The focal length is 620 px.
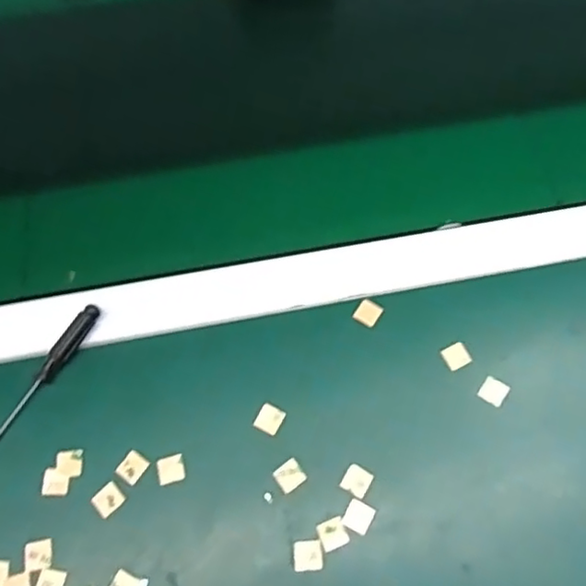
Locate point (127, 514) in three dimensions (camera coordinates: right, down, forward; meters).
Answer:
(-0.101, 0.134, 0.398)

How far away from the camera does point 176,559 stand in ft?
1.273

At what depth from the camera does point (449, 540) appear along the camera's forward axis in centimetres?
38.5

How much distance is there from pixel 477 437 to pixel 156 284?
282mm

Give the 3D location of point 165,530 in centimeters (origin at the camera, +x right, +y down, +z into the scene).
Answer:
(-7.7, 14.3, 39.4)

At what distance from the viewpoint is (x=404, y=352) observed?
0.427 metres

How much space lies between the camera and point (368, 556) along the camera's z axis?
1.259 ft

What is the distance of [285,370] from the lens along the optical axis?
1.415ft

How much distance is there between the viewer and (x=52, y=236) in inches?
19.01

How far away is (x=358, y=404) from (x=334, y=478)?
0.159 ft

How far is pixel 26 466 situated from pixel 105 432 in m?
0.053

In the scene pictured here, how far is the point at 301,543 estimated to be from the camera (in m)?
0.387

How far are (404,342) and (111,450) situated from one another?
205 mm

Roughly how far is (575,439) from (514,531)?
70 millimetres

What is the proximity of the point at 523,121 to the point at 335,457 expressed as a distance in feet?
1.083

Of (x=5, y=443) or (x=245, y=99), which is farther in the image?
(x=245, y=99)

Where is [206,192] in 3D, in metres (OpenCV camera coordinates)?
(-0.070, -0.084, 0.506)

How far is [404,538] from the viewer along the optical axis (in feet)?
1.268

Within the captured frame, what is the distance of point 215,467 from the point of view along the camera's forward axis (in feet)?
1.334
